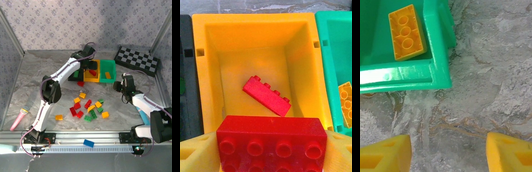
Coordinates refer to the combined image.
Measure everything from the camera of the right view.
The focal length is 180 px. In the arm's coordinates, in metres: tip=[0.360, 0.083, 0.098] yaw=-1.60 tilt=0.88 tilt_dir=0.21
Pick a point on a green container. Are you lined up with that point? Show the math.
Green container: at (390, 78)
Spot straight below the gripper: (474, 146)
Offset right in the image ≈ -0.067 m
Offset up in the image ≈ 0.059 m
Image right, in the arm's axes = (cos(yaw), sin(yaw)) = (cos(-1.60), sin(-1.60)) = (-0.029, -1.000)
Image up, in the arm's axes = (-sin(yaw), cos(yaw)) = (1.000, -0.029)
Move = offset right × image right + offset up × image up = -0.067 × (-0.029, -1.000) + 0.059 × (1.000, -0.029) = (0.061, 0.065) m
New position = tip + move = (0.360, 0.083) + (0.061, 0.065) = (0.421, 0.148) m
Distance to move = √(0.061² + 0.065²) = 0.089 m
Lined up (within 0.02 m)? 0.089 ≥ 0.02, so no
